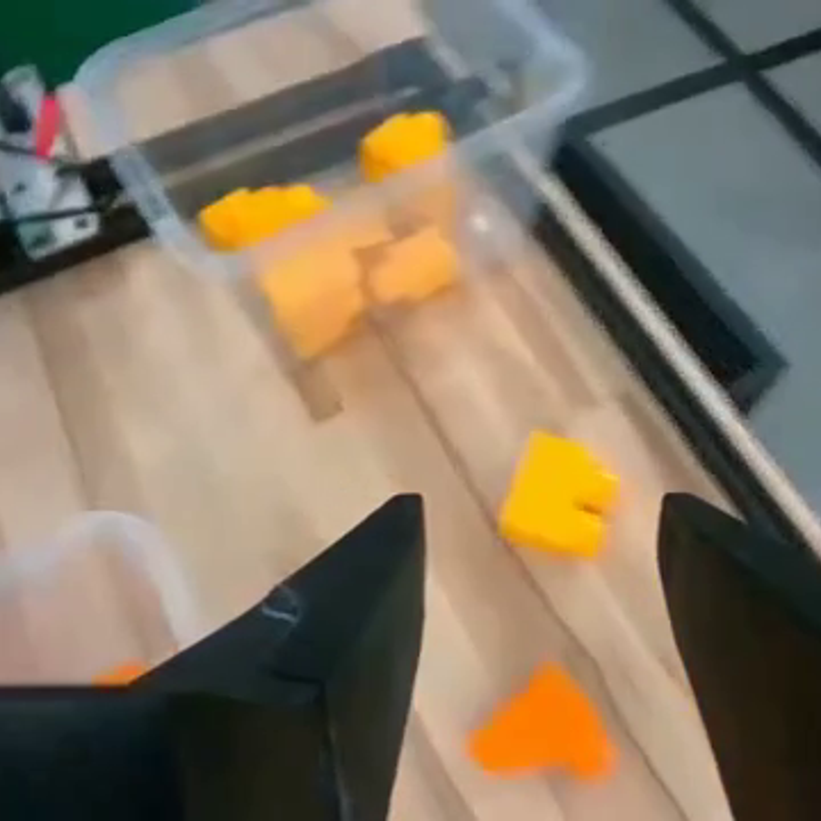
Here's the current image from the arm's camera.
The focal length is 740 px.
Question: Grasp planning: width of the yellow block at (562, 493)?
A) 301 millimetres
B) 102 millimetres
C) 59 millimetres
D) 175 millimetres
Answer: C

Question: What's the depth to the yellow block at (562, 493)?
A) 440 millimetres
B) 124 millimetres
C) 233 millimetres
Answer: A

